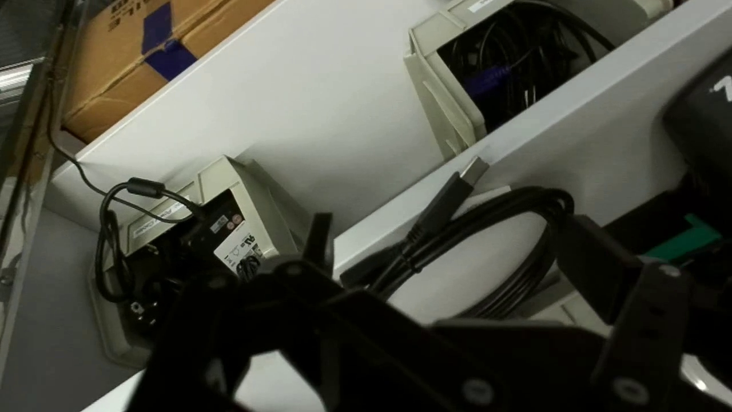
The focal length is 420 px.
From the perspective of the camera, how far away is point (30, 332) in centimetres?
42.8

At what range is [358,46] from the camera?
0.53 meters

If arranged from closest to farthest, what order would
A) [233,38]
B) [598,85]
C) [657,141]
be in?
1. [598,85]
2. [657,141]
3. [233,38]

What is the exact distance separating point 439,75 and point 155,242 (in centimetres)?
36.3

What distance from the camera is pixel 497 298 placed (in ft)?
1.00

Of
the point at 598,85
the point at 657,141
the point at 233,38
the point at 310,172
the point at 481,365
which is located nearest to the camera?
the point at 481,365

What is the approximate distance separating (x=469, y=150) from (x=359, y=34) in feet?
1.18

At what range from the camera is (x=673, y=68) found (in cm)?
20.7

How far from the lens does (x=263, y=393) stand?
1.011ft

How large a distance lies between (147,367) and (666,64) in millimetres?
244

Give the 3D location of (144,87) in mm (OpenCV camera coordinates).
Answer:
(-310, -167, 585)

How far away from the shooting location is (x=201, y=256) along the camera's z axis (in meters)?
0.46

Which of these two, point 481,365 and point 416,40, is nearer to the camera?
point 481,365

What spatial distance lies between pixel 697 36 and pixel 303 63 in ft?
1.36

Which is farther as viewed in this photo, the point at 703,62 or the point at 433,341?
the point at 703,62

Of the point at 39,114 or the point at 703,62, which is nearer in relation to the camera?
the point at 703,62

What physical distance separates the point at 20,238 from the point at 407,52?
0.50m

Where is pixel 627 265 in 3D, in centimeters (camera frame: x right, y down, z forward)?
(7.7, 1.7, 12.4)

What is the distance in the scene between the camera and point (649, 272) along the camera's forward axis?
0.12 m

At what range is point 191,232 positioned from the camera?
18.02 inches

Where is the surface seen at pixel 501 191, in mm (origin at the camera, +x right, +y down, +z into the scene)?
(71, -8, 221)

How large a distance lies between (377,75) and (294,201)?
0.23 meters

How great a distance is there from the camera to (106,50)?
2.166ft
